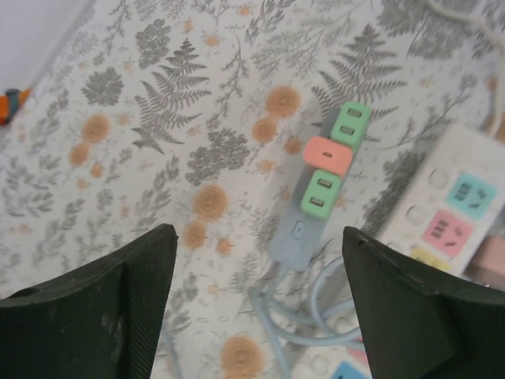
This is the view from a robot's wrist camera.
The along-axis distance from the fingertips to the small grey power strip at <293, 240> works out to 0.094 metres.
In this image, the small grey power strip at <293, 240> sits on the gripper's right.
